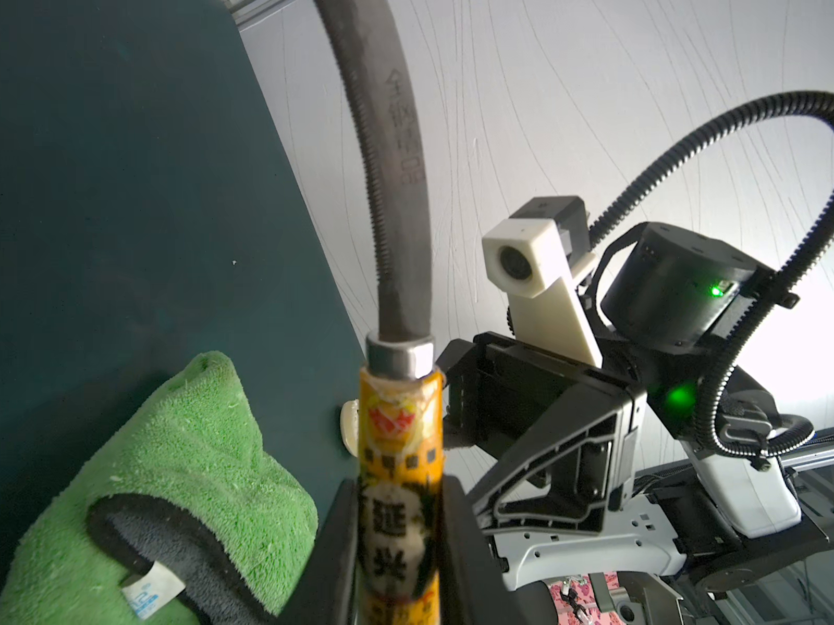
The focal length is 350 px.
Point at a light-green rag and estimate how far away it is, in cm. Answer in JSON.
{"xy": [183, 457], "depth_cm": 17.7}
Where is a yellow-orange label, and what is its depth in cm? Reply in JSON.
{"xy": [399, 407], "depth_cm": 6.8}
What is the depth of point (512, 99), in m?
0.561
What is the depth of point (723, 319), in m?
0.198
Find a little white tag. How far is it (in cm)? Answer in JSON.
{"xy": [159, 587], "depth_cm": 16.4}
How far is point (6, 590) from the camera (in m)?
0.129
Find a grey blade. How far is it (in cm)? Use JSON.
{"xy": [360, 27], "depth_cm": 5.8}
